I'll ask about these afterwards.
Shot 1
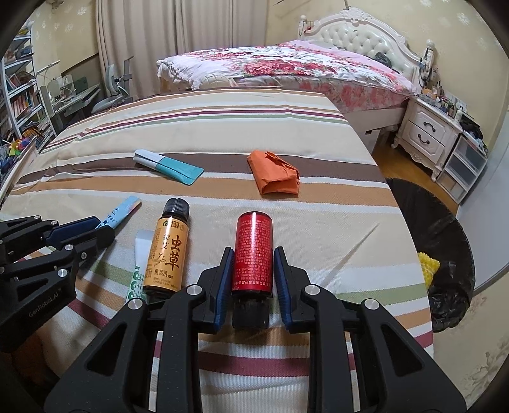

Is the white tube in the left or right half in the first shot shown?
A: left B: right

A

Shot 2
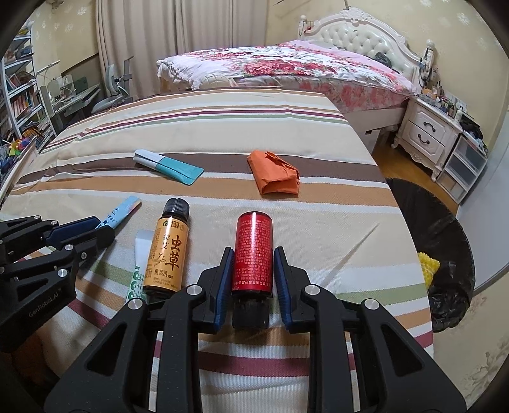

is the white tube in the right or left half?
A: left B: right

A

